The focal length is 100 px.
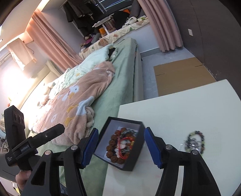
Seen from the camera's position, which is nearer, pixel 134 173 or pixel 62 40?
pixel 134 173

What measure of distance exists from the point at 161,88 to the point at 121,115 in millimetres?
758

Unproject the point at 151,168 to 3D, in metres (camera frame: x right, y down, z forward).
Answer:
(0.073, 0.161, 0.170)

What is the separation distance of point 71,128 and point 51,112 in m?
0.42

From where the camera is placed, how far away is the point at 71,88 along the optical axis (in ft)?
1.83

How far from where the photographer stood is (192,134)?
0.17 metres

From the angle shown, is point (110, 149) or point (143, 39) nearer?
point (110, 149)

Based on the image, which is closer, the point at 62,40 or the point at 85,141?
the point at 85,141

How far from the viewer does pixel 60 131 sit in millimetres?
138

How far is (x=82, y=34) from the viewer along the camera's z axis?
7.016 ft

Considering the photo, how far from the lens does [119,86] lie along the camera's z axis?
0.49 metres

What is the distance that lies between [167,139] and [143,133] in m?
0.07

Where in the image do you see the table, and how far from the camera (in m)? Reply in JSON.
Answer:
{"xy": [190, 109], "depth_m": 0.213}

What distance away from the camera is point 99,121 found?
14.72 inches

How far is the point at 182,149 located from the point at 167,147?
6.07 inches

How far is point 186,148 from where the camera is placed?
0.509 feet

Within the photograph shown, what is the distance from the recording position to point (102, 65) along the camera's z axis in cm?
63.4

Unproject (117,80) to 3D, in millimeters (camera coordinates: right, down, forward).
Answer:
(-18, -101, 545)
